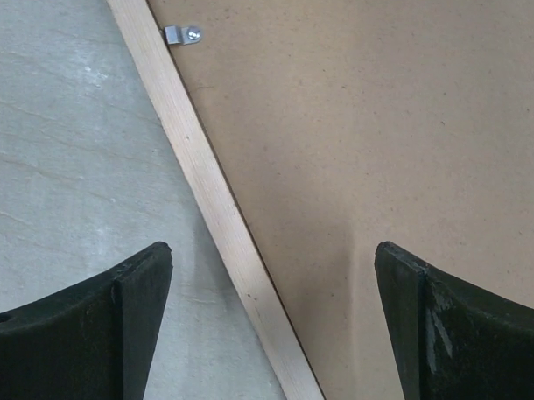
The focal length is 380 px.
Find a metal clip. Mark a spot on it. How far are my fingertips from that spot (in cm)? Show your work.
Where the fingertips would meet: at (273, 249), depth ≈ 15.0 cm
Metal clip: at (179, 35), depth ≈ 16.9 cm
Forward = object depth - fingertip depth = 16.9 - 15.0 = 1.9 cm
Right of the fingertips ≈ -4.2 cm
Down from the fingertips ≈ -9.3 cm
Straight-line distance = √(forward² + right² + down²) = √(1.9² + (-4.2)² + (-9.3)²) = 10.4 cm
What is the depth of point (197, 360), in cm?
17.7
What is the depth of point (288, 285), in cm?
17.8
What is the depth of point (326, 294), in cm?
18.1
